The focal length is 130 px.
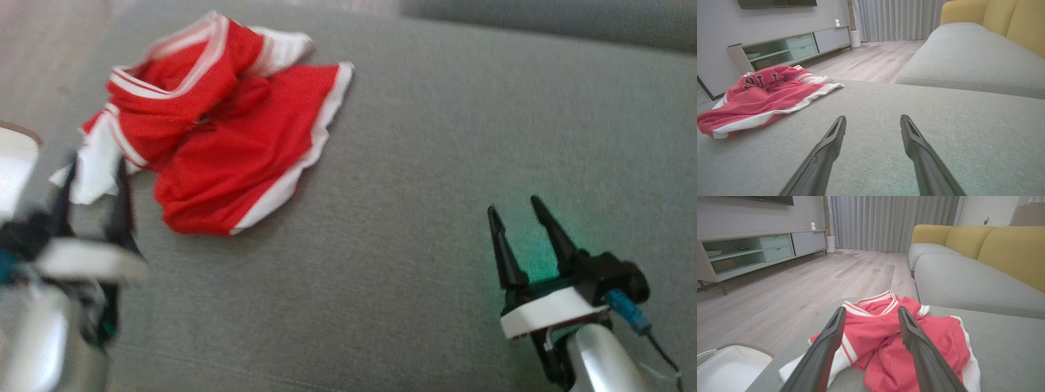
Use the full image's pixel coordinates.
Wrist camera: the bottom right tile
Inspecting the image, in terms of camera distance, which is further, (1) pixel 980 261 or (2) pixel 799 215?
(2) pixel 799 215

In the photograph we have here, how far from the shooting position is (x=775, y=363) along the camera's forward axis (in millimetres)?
230

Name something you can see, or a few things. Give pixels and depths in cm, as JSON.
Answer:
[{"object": "backrest", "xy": [1009, 248], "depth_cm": 97.3}, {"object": "basket", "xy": [729, 369], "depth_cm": 47.6}]

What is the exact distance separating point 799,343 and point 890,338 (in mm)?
188

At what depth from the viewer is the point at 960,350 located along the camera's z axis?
8.51 inches

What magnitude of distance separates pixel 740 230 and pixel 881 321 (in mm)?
2217

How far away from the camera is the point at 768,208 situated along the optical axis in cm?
177.2

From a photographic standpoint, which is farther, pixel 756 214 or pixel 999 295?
pixel 756 214

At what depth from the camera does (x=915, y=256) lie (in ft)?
5.59

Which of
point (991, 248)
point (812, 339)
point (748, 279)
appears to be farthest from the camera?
point (748, 279)

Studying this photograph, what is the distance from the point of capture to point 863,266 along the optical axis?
2199 millimetres

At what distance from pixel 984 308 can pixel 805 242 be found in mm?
2422

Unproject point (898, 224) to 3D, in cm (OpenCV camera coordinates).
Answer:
(69.8, -188.6, 326.1)

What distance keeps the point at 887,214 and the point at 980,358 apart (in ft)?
12.12

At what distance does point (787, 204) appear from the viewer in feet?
6.63

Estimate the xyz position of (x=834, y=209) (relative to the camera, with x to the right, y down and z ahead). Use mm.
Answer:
(-946, -2359, 3380)

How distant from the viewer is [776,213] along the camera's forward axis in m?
1.92

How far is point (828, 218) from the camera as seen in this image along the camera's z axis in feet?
9.52
